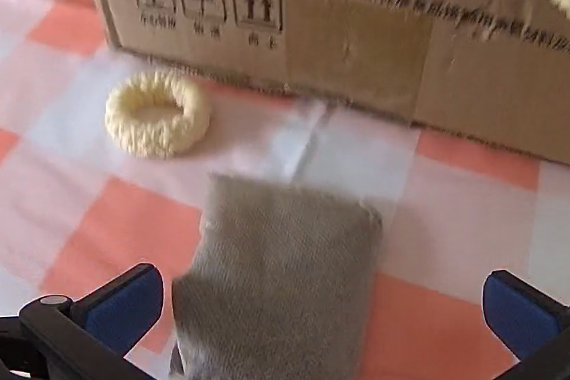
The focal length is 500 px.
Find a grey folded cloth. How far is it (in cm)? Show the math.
Location: (282, 300)
Edges: (172, 287), (367, 318)
Size in pixels = √((367 − 172)² + (318 − 287)²) = 197 px
True size ≈ 6.0 cm
Depth = focal length × true size ÷ size in pixels = 500 × 6.0 ÷ 197 = 15.2 cm
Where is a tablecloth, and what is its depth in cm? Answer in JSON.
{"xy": [476, 226], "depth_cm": 18.2}
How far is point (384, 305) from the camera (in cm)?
16.0
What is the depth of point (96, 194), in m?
0.181
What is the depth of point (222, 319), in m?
0.139
